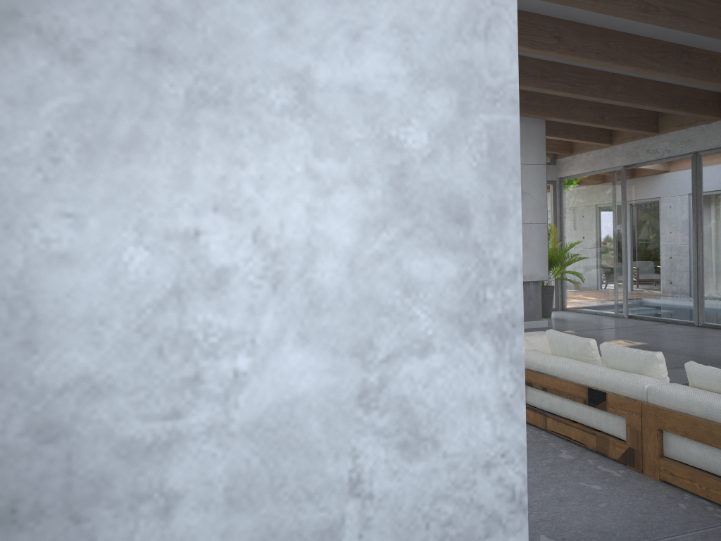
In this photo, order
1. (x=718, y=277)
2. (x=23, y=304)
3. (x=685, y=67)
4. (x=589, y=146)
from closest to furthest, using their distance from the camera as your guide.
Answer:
(x=23, y=304)
(x=685, y=67)
(x=718, y=277)
(x=589, y=146)

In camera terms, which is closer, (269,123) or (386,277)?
(269,123)

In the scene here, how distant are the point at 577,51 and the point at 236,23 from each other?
23.6 feet

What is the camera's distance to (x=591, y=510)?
314cm

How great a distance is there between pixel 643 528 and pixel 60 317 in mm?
3099

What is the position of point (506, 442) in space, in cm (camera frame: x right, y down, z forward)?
(15, 18, 65)

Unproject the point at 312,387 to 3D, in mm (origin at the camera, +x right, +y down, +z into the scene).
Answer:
(-45, 110, 584)

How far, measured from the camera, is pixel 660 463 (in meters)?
3.47

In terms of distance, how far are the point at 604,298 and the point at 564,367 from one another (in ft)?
26.6

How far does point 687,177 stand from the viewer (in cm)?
998

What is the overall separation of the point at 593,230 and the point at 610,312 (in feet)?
5.24

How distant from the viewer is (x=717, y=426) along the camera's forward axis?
3115 mm

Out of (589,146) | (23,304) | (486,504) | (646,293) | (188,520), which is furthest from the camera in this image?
(589,146)

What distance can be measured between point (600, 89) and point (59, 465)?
9045mm

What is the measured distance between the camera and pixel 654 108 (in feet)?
28.9

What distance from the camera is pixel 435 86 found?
0.62m

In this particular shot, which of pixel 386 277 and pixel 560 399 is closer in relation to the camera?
pixel 386 277

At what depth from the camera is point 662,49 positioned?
730cm

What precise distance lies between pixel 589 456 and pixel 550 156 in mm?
9850

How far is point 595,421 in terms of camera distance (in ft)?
13.1

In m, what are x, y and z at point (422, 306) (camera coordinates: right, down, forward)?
(0.06, 0.04, 0.62)

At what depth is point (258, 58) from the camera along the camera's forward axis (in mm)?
562

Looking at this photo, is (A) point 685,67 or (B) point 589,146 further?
(B) point 589,146
